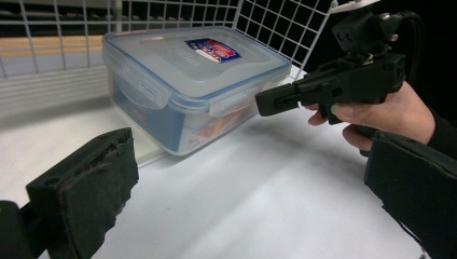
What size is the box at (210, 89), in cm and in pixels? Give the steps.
Physical size ≈ 18.5 cm
Endpoints: (112, 97), (278, 84)
Size in the image = √((278 - 112)² + (97 - 84)²) = 167 px
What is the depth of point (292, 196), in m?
0.24
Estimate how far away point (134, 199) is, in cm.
18.7
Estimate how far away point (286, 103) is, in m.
0.23
